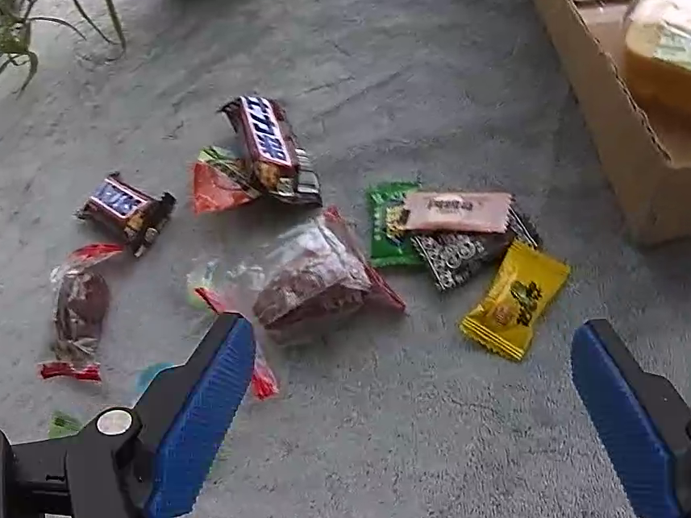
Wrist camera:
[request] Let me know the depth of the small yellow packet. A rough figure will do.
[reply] 0.20 metres
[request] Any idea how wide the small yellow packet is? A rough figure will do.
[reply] 0.02 metres
